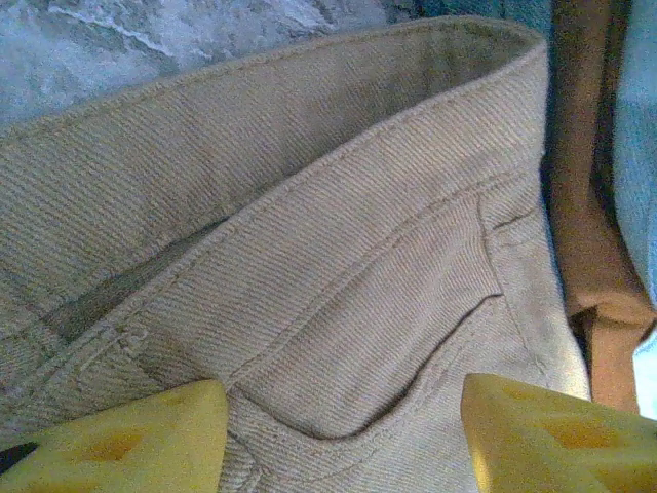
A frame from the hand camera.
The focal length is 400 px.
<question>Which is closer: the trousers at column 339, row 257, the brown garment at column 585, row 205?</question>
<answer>Looks like the trousers.</answer>
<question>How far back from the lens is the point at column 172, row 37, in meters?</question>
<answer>Roughly 0.092 m from the viewpoint.</answer>
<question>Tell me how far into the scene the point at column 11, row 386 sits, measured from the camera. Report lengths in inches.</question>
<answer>Close to 3.0 in.</answer>
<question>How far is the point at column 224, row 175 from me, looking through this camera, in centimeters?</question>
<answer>Its depth is about 9.6 cm.</answer>
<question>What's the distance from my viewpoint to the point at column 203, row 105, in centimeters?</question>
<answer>9.4 cm, roughly.</answer>
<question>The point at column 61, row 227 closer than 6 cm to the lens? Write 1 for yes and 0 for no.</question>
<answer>0</answer>
